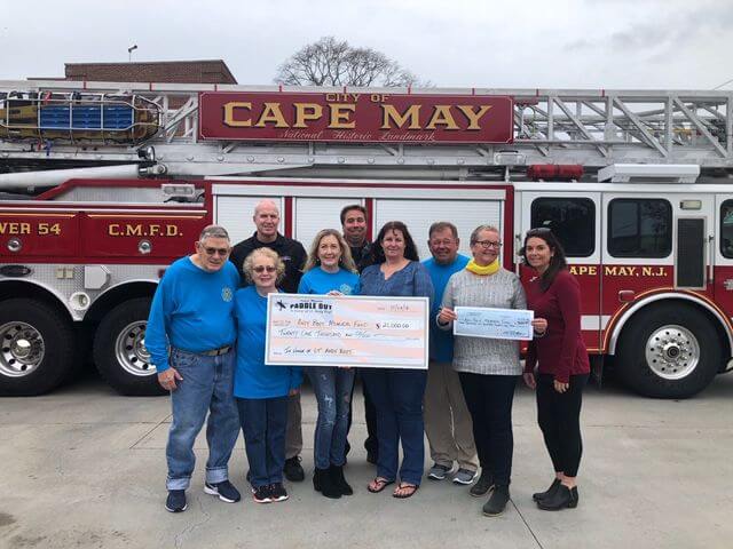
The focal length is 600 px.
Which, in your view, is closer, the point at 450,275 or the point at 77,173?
the point at 450,275

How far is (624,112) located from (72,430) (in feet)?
21.7

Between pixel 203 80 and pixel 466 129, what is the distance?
26723mm

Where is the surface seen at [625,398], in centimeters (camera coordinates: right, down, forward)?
(273, 131, 634)

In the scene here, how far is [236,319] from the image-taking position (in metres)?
3.68

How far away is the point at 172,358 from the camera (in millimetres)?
3584

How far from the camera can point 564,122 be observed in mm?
7105

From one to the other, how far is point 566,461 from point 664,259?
341cm

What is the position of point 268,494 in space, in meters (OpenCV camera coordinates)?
(-0.60, 1.36, 3.71)

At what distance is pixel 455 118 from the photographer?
22.2 ft

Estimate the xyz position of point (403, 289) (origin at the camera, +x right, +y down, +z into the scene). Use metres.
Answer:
(0.23, 0.09, 3.68)

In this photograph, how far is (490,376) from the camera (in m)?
3.55

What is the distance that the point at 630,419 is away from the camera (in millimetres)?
5605

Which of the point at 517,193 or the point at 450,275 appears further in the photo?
the point at 517,193

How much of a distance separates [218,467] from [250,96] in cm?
440

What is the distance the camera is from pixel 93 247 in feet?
20.4

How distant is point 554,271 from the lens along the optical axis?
350cm

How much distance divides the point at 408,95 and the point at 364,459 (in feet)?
13.5

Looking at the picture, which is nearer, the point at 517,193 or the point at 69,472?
the point at 69,472

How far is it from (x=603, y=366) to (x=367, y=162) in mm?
3472

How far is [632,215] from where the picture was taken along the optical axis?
20.5 feet
